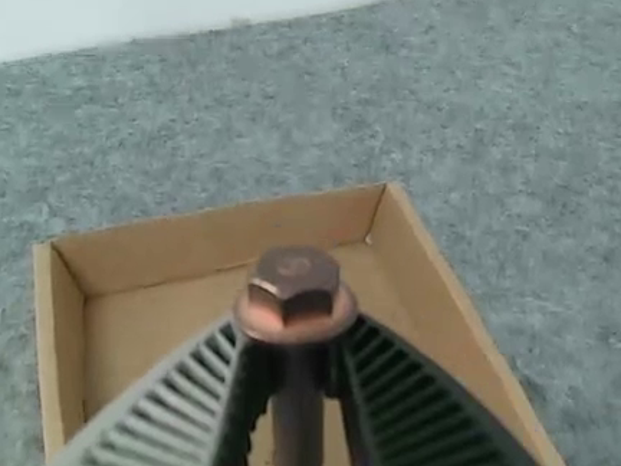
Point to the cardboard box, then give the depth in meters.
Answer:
(222, 230), 0.275 meters

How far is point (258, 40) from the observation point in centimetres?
38.6

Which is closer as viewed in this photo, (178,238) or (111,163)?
(178,238)

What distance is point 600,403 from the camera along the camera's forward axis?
0.840 ft

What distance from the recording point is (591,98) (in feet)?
1.204

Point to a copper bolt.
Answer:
(298, 291)

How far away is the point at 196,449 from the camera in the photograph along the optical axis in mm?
85

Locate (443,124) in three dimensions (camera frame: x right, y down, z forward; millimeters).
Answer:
(73, -59, 349)

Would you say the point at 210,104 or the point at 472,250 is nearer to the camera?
the point at 472,250

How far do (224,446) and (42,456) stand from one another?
18.0 centimetres

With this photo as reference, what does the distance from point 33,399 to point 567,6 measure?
1.270ft

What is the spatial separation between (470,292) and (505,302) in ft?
0.051

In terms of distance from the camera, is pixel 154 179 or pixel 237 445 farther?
pixel 154 179

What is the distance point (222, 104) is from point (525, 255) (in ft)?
0.577

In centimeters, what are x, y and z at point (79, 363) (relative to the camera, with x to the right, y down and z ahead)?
(-8.4, 4.8, 24.6)

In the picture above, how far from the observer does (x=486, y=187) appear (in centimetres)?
32.3

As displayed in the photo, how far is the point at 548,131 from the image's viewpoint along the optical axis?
0.349 meters

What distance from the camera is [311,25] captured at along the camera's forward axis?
1.304 ft

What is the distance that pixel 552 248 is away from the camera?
301 millimetres
